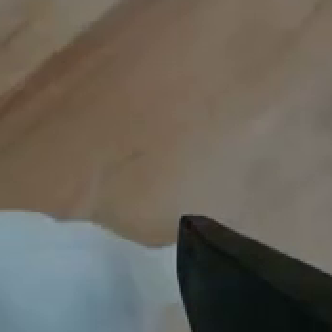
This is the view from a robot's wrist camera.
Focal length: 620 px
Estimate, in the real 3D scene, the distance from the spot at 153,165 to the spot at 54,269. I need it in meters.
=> 0.037
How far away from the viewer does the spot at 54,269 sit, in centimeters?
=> 15.4
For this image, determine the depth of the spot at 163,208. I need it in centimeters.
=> 16.8
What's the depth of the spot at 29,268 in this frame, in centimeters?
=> 15.2
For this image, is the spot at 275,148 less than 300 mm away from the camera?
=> yes
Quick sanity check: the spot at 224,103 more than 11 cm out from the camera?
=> yes
